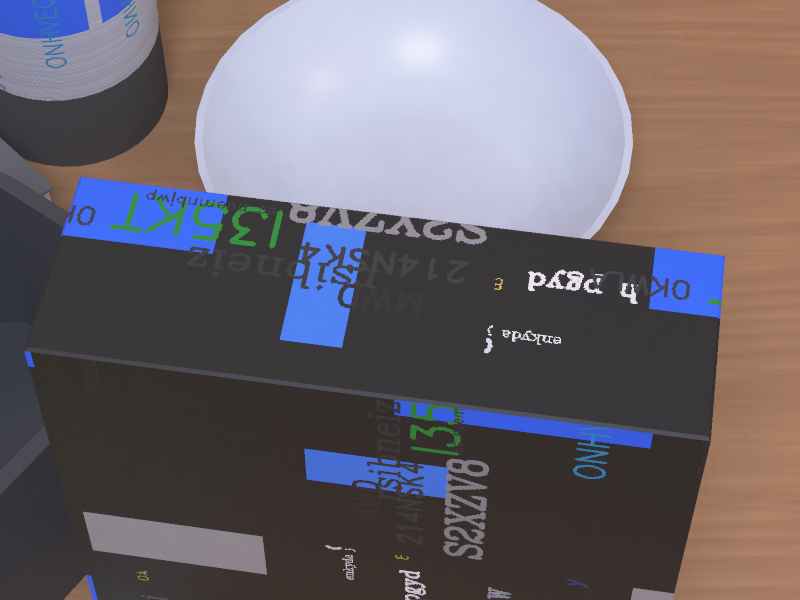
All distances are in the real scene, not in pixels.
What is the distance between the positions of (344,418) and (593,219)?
0.261 metres

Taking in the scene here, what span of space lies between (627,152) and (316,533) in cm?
25.8

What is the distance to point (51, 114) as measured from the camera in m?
0.773

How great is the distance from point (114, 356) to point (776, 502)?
0.301 m

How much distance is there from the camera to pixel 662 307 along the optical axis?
504mm

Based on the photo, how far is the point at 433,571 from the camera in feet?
1.834

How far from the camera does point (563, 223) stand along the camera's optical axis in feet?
2.495

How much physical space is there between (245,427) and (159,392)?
0.024m

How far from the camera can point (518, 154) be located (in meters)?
0.796

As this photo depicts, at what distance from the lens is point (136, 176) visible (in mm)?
796

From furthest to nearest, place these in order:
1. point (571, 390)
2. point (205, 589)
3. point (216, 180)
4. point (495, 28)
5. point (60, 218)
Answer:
1. point (495, 28)
2. point (216, 180)
3. point (60, 218)
4. point (205, 589)
5. point (571, 390)

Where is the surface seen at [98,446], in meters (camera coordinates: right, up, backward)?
(-0.080, -0.039, -0.531)

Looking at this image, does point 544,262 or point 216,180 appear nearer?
point 544,262

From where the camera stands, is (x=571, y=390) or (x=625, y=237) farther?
(x=625, y=237)

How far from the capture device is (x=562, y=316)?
50.3cm

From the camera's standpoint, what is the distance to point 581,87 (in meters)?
0.787

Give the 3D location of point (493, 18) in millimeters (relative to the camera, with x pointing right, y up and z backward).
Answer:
(38, 114, -807)
